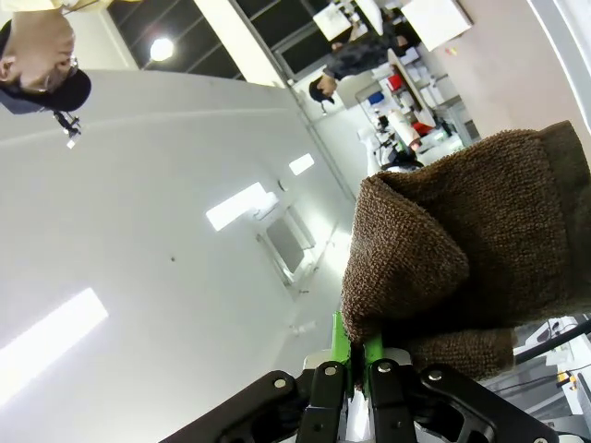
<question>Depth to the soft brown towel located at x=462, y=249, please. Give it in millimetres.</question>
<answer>About 117 mm.</answer>
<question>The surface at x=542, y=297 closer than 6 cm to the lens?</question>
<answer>no</answer>
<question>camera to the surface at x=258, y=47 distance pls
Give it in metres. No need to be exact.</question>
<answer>That's 5.62 m.</answer>
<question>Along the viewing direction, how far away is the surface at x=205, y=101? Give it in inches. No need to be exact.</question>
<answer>The surface at x=205, y=101 sits about 130 in away.</answer>
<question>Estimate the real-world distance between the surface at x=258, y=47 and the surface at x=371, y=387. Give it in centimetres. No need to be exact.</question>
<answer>~656 cm</answer>
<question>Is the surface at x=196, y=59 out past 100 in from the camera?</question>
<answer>yes</answer>
